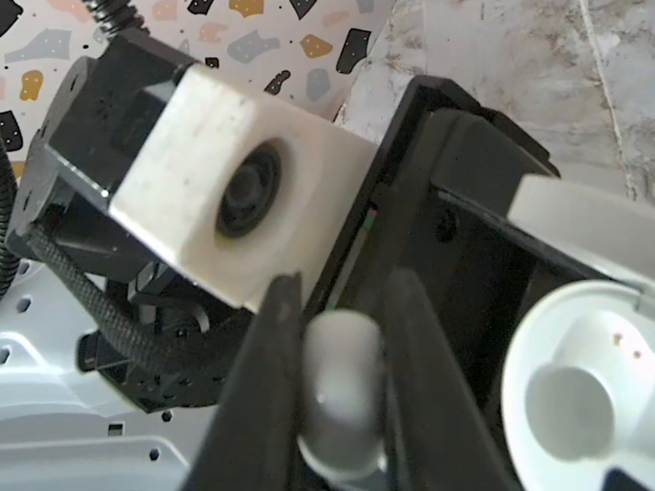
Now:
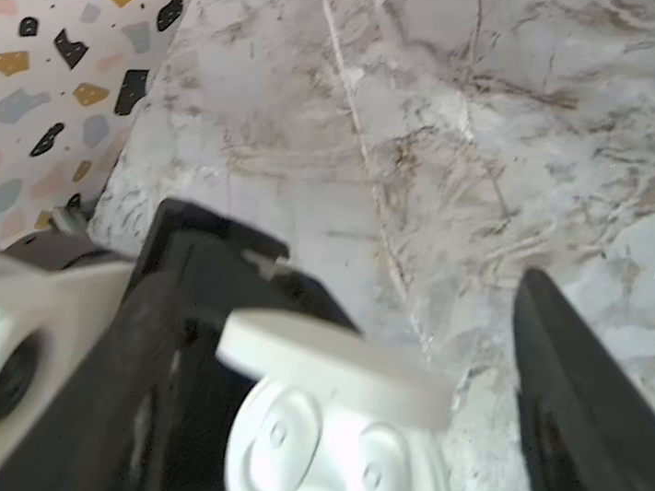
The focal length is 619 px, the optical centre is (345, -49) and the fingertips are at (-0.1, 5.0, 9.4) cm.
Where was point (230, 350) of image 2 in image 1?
[525, 218]
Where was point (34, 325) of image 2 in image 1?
[278, 129]
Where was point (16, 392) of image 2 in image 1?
[253, 211]
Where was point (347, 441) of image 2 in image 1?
out of view
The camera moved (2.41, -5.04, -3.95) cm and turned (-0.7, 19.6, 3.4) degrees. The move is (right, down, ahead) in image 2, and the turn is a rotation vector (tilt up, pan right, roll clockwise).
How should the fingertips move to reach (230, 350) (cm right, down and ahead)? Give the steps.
Match in image 1: (525, 218)
Lens distortion: small, but non-square pixels can throw off triangulation
Estimated depth ≈ 15.0 cm
Right of the camera ≈ -2.8 cm
Down from the camera ≈ 9.1 cm
Offset = (right, down, depth) - fingertips = (-2.8, 9.1, 15.0) - (-0.1, 5.0, 9.4) = (-2.7, 4.1, 5.6) cm
Would the fingertips close on that exact spot? no
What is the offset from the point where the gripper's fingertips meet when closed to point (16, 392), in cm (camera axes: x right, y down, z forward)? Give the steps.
Match in image 1: (253, 211)
Lens distortion: small, but non-square pixels can throw off triangulation
Estimated depth ≈ 14.8 cm
Right of the camera ≈ -7.9 cm
Down from the camera ≈ 9.9 cm
Offset = (right, down, depth) - fingertips = (-7.9, 9.9, 14.8) - (-0.1, 5.0, 9.4) = (-7.8, 4.9, 5.4) cm
Would the fingertips close on that exact spot? no
